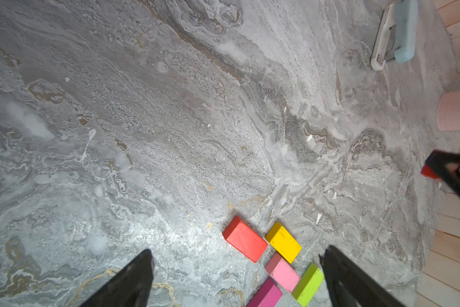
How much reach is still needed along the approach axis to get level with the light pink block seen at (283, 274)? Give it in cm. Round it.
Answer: 9
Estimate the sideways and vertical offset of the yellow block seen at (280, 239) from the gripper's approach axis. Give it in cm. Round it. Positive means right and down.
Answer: (+6, +12)
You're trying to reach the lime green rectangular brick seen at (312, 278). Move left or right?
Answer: right
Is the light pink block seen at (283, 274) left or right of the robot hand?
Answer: right
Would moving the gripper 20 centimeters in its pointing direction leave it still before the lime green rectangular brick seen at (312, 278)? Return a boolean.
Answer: False
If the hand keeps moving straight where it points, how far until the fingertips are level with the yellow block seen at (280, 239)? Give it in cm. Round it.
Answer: 11
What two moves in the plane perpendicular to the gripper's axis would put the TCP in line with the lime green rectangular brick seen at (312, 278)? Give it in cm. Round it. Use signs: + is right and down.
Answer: (+12, +21)
